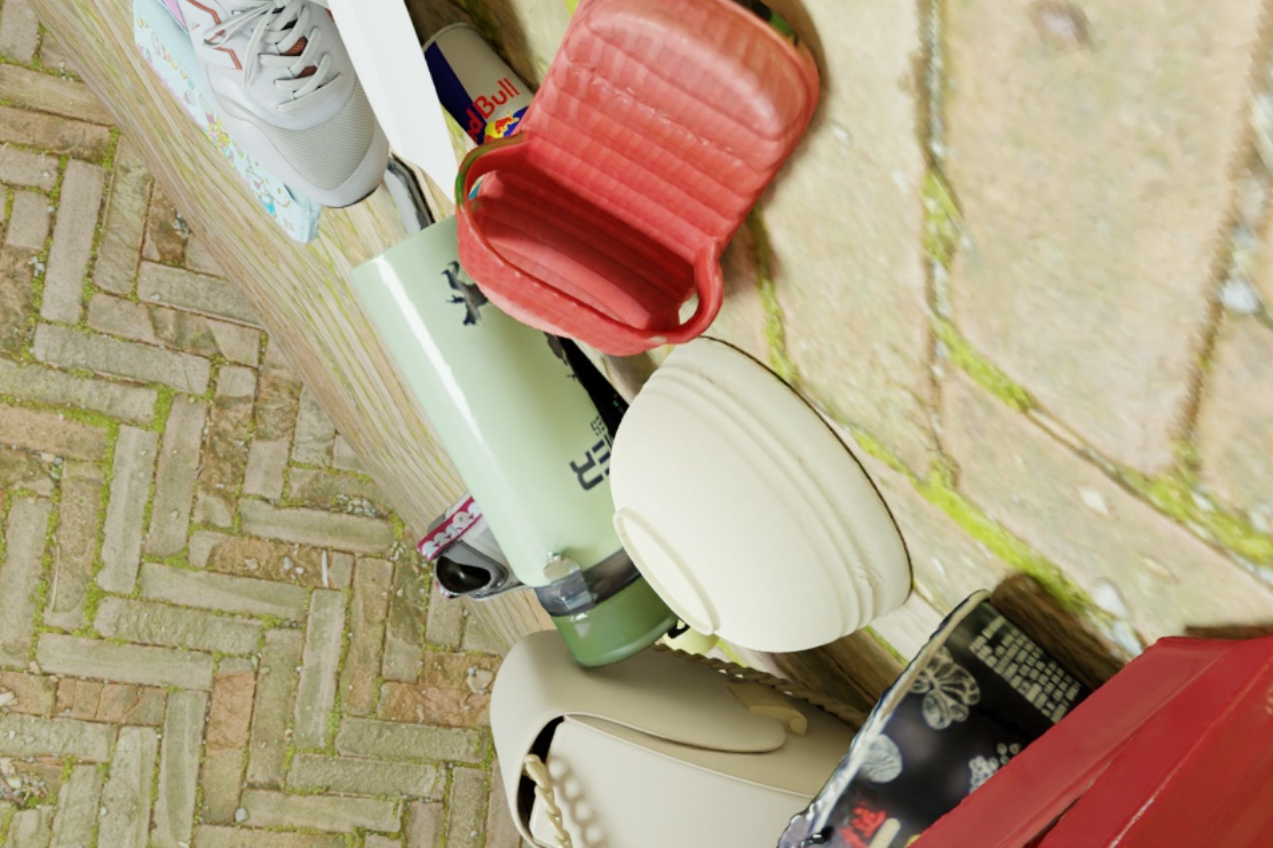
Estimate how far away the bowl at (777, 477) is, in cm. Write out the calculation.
Edge pixels: (654, 371), (862, 629)
True span parallel to the image plane: about 14.7 cm
Span in the image = sqrt((862 - 654)^2 + (629 - 371)^2) = 331 px
Focal length: about 1230 px
Depth = focal length * true span / span in the image = 1230 * 14.7 / 331 = 54.6 cm
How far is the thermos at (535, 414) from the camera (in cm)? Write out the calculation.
Edge pixels: (441, 220), (606, 665)
True span parallel to the image plane: about 23.4 cm
Span in the image = sqrt((606 - 441)^2 + (665 - 220)^2) = 475 px
Depth = focal length * true span / span in the image = 1230 * 23.4 / 475 = 60.6 cm
